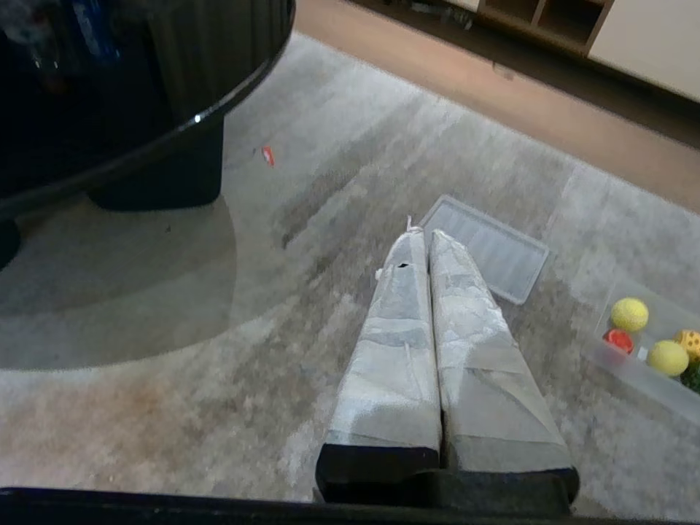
The spot at column 259, row 474 has a depth from the camera of 69.3 centimetres.
The estimated depth of the spot at column 22, row 123 from the camera is 47.3 centimetres.
The 3D distance between the spot at column 112, row 349 and the spot at column 259, row 474 comes to 32.3 centimetres.
Checking the spot at column 687, row 63 against the spot at column 112, row 349, the farther from the camera turns out to be the spot at column 687, row 63.
The spot at column 302, row 359 and the spot at column 22, row 123 are 50.8 centimetres apart.
Looking at the spot at column 337, row 84 and the spot at column 302, row 359, what sits nearer the lens is the spot at column 302, row 359.
The distance between the lens and the spot at column 47, row 340 is 79.8 centimetres.
